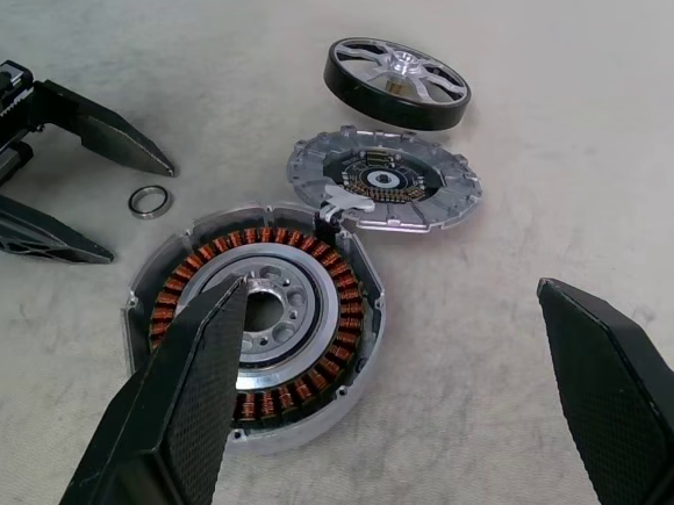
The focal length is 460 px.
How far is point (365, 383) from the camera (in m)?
0.155
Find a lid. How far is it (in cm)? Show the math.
Location: (422, 186)
Endpoints: (287, 169), (481, 191)
Size in the image = √((481 - 287)² + (191 - 169)²) = 195 px
Physical size ≈ 8.8 cm
Depth = focal length · physical size / size in the image = 460 · 8.8 / 195 = 20.8 cm
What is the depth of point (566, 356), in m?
0.091
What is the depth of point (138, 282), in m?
0.166
